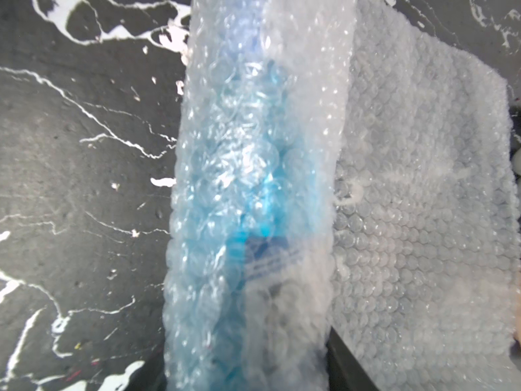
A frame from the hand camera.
alignment offset from the tool axis to the sheet at (x=426, y=206) - right: 4.8 inches; up: 0.6 inches
the sheet at (x=426, y=206) depth value - 6.3 inches
